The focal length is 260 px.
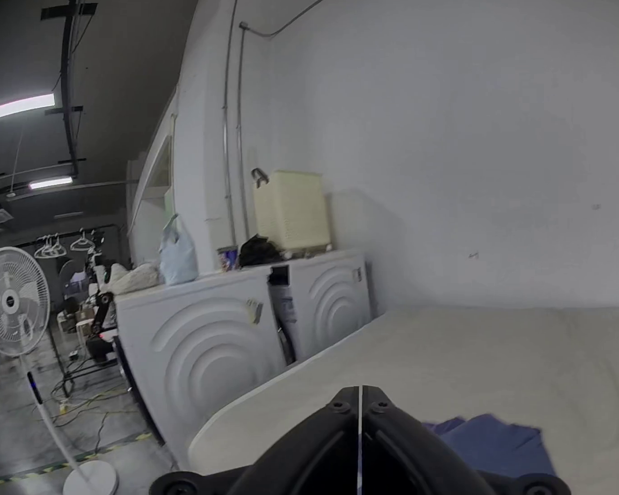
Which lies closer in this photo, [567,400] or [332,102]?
[567,400]

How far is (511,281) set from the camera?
0.944m

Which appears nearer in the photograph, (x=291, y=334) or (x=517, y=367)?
(x=517, y=367)

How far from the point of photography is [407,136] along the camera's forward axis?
1.297 m

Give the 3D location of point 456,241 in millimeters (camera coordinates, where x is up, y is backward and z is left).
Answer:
(44, -1153, -739)

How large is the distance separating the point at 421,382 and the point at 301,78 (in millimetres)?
2233

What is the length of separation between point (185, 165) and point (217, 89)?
69.5 centimetres

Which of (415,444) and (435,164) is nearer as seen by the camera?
(415,444)

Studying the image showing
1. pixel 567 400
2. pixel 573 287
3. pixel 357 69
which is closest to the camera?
pixel 567 400

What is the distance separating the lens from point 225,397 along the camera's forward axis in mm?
781

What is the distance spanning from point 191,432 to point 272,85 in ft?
8.514

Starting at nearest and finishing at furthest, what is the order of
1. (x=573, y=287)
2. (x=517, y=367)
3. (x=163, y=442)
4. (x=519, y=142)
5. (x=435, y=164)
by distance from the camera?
(x=517, y=367), (x=163, y=442), (x=573, y=287), (x=519, y=142), (x=435, y=164)

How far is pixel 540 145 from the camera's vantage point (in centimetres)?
78.7

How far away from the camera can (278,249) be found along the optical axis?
1.431 metres

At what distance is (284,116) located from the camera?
2.028 metres

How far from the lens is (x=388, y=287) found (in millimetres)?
1482

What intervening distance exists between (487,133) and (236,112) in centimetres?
184.7

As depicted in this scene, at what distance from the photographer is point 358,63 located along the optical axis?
57.74 inches

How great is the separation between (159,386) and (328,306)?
0.797 metres

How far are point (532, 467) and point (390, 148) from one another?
152.2cm

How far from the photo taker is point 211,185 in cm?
181.2

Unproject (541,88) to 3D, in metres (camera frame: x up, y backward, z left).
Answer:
(0.827, -0.717, -1.036)

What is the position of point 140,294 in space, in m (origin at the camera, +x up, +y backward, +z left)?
(-0.130, -0.702, 0.540)
